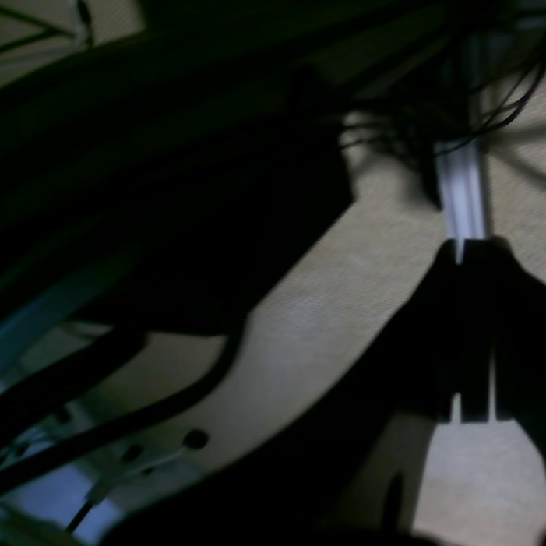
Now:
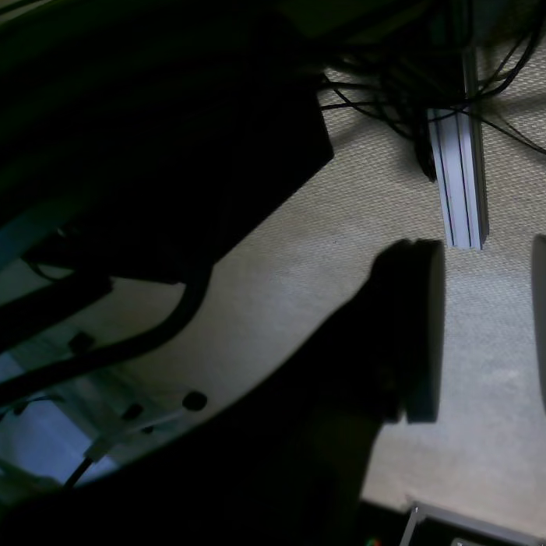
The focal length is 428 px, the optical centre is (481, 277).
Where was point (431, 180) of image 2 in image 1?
[438, 210]
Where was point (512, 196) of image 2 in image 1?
[518, 224]
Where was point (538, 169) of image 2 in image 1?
[544, 196]
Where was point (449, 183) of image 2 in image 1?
[455, 213]
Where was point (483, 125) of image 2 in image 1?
[489, 156]
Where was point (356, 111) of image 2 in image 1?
[367, 148]
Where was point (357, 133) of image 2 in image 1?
[366, 167]
